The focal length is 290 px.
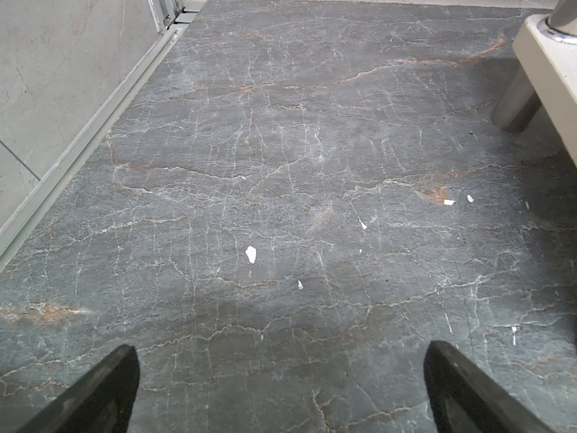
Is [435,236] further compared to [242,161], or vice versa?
[242,161]

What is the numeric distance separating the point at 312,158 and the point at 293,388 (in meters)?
0.14

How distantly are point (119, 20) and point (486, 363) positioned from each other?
45.7 cm

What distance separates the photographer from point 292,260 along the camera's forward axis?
0.574 feet

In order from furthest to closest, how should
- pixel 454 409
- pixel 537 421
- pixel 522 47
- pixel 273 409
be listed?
pixel 522 47, pixel 273 409, pixel 454 409, pixel 537 421

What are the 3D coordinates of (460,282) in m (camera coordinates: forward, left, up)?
(0.165, -0.093, -0.033)

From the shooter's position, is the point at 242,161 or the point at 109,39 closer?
the point at 242,161

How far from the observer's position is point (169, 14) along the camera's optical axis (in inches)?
15.57

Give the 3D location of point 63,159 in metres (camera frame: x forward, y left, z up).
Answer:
(0.297, 0.234, 0.055)

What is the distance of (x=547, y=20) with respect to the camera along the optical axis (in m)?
0.17

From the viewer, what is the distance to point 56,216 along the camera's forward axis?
0.647 feet

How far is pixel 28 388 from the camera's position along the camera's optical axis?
145 millimetres

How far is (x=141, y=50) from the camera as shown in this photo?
38.2cm

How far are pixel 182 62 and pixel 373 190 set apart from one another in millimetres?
230

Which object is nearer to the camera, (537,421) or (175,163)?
(537,421)

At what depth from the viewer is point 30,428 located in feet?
0.21

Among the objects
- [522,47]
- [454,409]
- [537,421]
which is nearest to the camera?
[537,421]

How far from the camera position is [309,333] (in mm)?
154

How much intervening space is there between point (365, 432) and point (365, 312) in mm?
48

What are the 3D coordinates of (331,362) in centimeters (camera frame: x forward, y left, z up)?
(14.7, -2.0, -6.5)

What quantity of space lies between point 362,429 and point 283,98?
22.3cm

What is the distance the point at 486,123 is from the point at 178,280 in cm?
24.6

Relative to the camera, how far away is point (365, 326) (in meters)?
0.15
